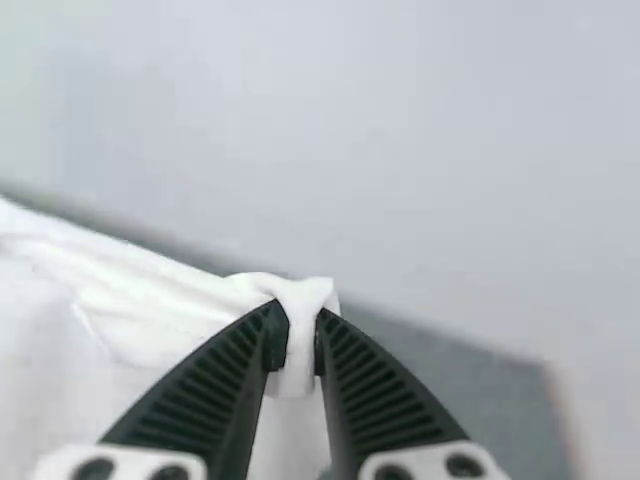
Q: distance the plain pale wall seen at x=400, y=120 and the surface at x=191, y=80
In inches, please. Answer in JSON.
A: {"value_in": 6.8}
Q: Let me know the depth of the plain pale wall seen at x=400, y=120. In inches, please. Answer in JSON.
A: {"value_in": 14.5}
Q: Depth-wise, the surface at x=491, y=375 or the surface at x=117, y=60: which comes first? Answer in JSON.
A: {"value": "surface at x=117, y=60"}
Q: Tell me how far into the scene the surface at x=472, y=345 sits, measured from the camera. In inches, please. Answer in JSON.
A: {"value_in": 22.3}
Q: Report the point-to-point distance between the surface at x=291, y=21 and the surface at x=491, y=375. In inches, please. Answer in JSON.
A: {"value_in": 17.8}
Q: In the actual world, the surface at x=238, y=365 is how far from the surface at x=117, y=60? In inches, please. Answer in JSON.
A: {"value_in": 13.7}
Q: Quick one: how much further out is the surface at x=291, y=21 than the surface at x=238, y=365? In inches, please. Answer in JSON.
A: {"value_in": 8.6}
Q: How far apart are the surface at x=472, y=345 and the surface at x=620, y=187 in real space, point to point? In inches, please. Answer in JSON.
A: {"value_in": 10.2}
